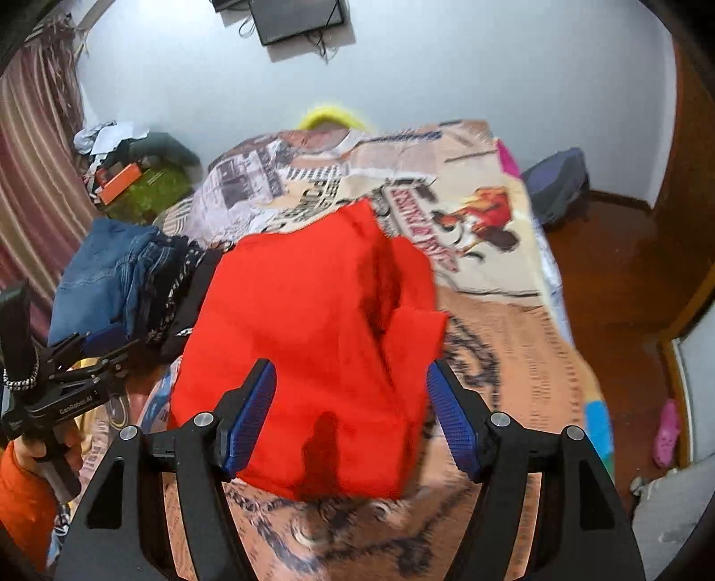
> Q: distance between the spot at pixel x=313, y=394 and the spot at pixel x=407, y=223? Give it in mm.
roughly 327 mm
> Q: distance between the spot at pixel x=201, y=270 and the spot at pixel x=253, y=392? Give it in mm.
roughly 396 mm
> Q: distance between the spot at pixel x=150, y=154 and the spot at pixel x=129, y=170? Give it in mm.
roughly 163 mm
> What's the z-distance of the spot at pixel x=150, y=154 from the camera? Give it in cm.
It's roughly 108.9 cm from the lens.
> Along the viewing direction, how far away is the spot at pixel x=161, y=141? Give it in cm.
The depth is 109.9 cm.
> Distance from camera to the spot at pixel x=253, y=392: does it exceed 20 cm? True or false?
False
